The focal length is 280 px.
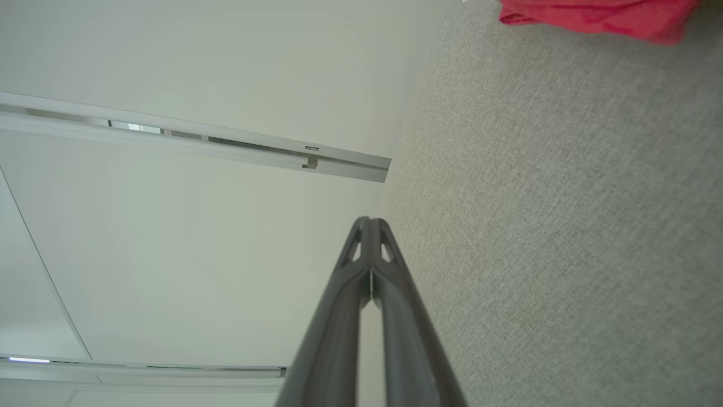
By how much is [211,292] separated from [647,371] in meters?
0.795

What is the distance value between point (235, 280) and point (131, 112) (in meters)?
0.435

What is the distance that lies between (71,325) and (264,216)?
0.585m

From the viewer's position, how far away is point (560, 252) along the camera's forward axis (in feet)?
0.461

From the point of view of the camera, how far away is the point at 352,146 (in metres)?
0.580

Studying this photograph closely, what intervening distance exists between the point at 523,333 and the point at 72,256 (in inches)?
32.20

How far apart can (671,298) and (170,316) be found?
88.3cm

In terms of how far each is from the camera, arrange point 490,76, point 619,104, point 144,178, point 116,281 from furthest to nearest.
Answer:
point 116,281, point 144,178, point 490,76, point 619,104

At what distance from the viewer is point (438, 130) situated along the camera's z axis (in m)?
0.289

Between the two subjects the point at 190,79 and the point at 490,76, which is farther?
the point at 190,79

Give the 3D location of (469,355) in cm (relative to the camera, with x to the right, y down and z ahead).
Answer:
(7.7, 10.9, 19.7)

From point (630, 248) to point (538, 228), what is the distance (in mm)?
45

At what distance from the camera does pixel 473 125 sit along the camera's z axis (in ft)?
0.744

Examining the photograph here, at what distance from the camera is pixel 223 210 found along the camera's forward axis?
1.971 ft

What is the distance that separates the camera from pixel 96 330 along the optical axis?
26.48 inches

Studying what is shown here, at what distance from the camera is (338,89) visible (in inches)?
20.68

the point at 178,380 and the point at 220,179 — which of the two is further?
the point at 178,380

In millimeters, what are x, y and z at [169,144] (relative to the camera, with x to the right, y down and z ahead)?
(-355, -107, 511)

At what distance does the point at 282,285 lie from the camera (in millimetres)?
765

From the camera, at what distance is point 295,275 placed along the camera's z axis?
0.758 m

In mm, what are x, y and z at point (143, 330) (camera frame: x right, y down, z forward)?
(-556, 330, 696)

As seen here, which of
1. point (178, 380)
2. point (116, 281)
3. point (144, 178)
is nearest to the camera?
point (144, 178)

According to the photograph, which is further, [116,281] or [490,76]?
[116,281]
